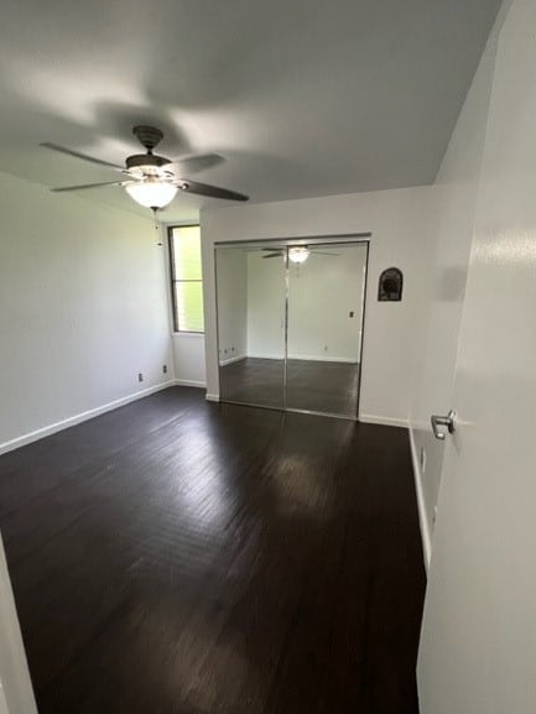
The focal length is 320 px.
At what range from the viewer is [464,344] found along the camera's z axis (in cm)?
100

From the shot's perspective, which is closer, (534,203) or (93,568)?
(534,203)

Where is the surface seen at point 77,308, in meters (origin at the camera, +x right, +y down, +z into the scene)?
(-2.12, -0.53, 3.61)

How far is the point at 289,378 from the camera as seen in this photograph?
16.4ft

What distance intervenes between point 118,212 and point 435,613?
461 cm

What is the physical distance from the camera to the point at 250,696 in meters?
1.16

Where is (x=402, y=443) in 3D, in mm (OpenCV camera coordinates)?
(1333, 863, 3169)

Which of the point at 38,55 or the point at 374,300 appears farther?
the point at 374,300

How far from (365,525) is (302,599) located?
0.69 meters

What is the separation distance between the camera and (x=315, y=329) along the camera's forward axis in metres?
4.69

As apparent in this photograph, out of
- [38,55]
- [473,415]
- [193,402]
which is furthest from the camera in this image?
[193,402]

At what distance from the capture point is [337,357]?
15.5 ft

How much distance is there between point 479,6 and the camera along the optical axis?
1.22 meters

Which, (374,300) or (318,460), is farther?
(374,300)

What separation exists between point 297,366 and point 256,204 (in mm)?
2381

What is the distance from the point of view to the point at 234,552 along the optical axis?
1.83 m

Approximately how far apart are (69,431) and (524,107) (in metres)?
4.08

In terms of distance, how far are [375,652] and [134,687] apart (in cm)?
96

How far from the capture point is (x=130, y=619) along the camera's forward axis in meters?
1.46

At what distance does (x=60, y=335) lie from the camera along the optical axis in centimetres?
345

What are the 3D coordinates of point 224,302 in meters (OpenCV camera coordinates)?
(-0.60, -0.75, 4.51)

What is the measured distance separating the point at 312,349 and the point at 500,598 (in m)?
4.30

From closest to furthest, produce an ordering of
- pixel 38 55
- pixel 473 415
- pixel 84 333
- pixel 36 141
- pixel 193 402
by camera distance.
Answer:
pixel 473 415 < pixel 38 55 < pixel 36 141 < pixel 84 333 < pixel 193 402
